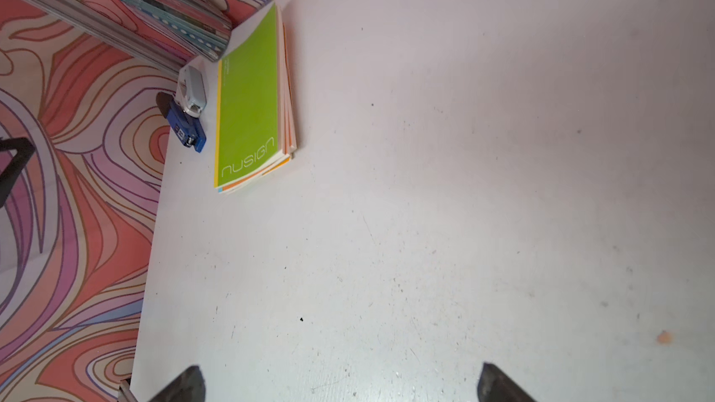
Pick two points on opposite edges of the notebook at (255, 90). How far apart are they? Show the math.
True span ≈ 21.9 cm
Edge pixels: (255, 28), (255, 178)
Span in pixels = 178 − 28 = 150 px
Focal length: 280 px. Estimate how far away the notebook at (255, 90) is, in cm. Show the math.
Depth = focal length × true span / span in pixels = 280 × 21.9 / 150 = 40.9 cm
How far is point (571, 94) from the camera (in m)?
0.19
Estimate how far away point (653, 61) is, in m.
0.17
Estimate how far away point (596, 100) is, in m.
0.18
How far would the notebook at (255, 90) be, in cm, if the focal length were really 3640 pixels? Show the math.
Depth = focal length × true span / span in pixels = 3640 × 21.9 / 150 = 531.4 cm
